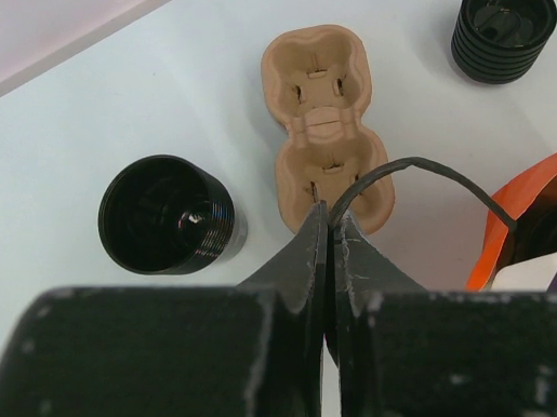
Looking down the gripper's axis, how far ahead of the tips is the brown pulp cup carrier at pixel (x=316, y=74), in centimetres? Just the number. 28.2
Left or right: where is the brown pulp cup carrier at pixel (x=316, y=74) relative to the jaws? left
